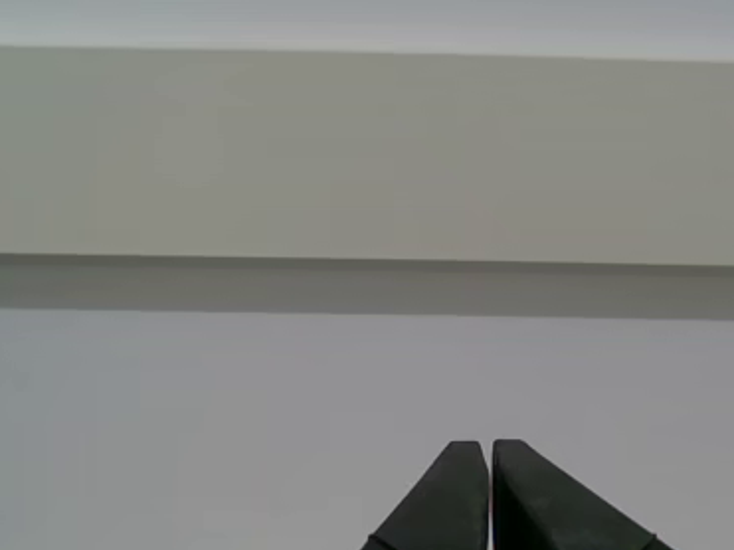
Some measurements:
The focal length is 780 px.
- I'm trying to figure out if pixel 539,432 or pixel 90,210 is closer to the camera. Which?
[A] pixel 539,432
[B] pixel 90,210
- [B]
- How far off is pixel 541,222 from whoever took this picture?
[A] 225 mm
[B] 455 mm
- [B]
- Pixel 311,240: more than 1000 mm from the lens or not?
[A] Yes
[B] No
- [B]
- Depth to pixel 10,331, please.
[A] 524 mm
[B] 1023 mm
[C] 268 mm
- [A]
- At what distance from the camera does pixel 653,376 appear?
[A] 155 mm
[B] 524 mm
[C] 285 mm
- [B]
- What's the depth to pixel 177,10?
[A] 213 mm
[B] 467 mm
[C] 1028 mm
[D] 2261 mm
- [B]
